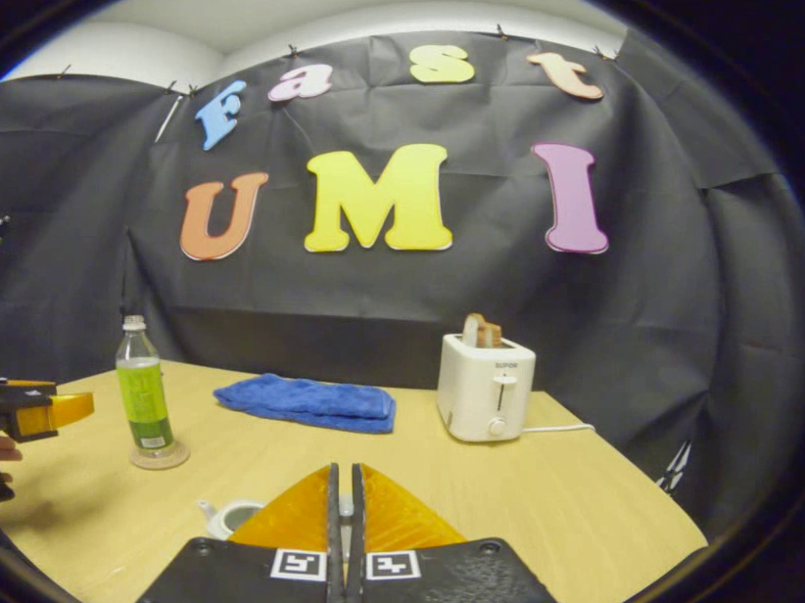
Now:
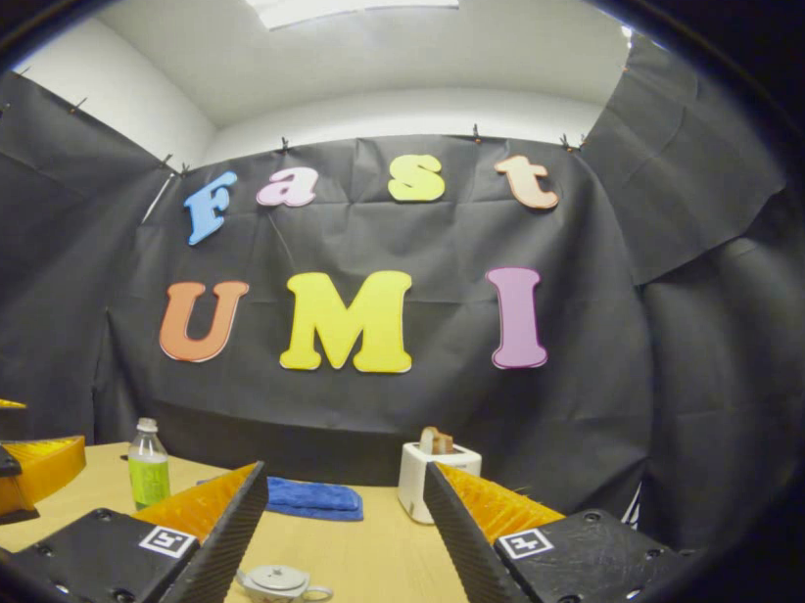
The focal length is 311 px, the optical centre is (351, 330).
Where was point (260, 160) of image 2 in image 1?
[269, 66]
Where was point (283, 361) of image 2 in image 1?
[308, 244]
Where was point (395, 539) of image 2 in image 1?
[425, 460]
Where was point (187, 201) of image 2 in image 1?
[198, 114]
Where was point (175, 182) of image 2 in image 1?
[184, 102]
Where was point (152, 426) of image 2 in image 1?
[138, 323]
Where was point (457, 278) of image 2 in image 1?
[500, 152]
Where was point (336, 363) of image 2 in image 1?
[366, 242]
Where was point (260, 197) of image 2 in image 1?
[272, 95]
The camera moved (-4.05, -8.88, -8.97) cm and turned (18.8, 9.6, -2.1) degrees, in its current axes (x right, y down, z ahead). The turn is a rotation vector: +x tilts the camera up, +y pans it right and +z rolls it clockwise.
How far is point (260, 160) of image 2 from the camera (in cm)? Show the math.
Same point in image 1: (269, 66)
Lens distortion: too large to triangulate
Estimated depth ≈ 116.5 cm
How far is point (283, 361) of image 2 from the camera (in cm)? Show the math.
Same point in image 1: (308, 244)
Lens distortion: too large to triangulate
Estimated depth ≈ 84.4 cm
